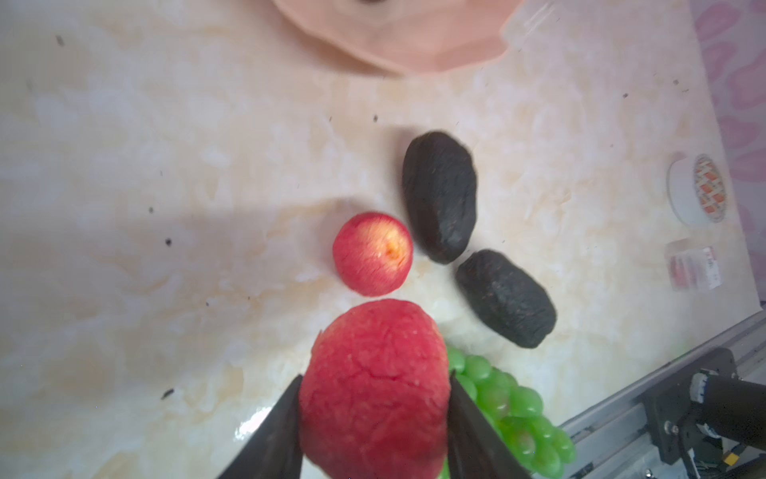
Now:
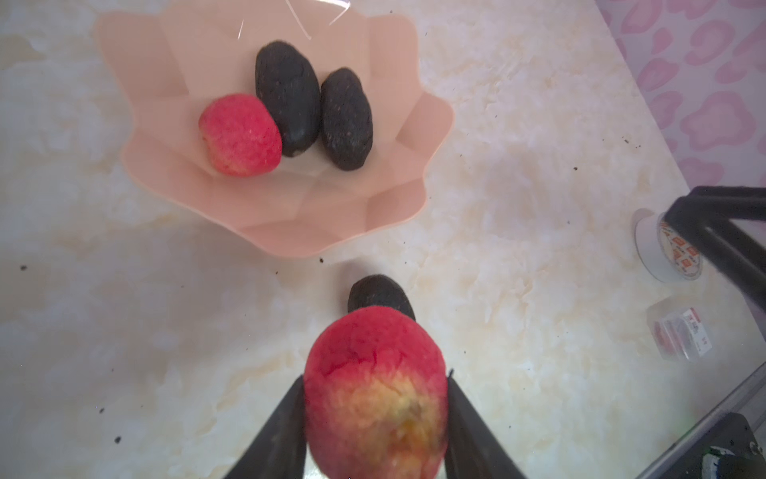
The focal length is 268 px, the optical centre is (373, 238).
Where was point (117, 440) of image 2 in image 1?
[168, 242]
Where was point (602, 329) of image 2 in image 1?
[626, 251]
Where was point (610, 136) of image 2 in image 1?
[662, 72]
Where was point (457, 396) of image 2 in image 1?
on the gripper
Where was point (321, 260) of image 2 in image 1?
[375, 118]
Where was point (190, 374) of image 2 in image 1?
[242, 197]
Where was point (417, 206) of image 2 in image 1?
[498, 52]
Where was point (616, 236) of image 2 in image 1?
[652, 170]
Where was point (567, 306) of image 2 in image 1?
[599, 223]
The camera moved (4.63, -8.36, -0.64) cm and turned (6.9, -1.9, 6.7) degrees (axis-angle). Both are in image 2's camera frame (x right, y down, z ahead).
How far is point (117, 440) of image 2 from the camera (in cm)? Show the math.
In image 1: (168, 242)
Lens distortion: small, but non-square pixels can throw off triangulation
Estimated depth ≈ 17.0 cm
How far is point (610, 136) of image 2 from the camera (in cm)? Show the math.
In image 1: (662, 72)
Lens distortion: small, but non-square pixels can throw off triangulation
Estimated depth ≈ 42.7 cm
